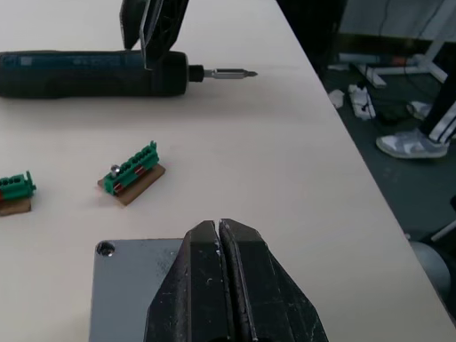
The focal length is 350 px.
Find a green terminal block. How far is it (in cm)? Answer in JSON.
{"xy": [122, 175], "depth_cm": 23.3}
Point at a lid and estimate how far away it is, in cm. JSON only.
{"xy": [151, 13], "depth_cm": 26.1}
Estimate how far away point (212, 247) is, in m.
0.076
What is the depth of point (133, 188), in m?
0.244
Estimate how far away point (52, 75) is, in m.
0.291
